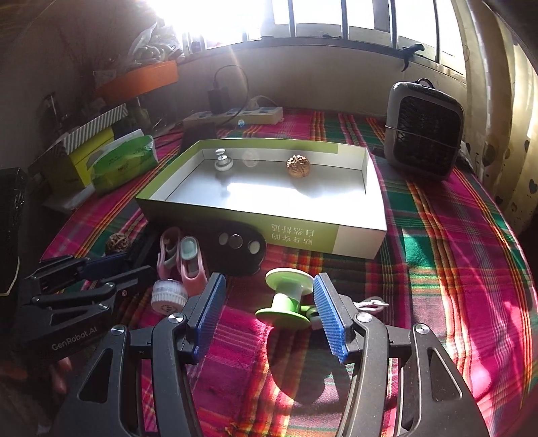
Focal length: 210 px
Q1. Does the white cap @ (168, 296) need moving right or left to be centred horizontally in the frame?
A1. right

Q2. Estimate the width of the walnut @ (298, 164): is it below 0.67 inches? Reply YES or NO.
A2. NO

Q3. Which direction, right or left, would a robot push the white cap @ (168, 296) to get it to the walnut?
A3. right

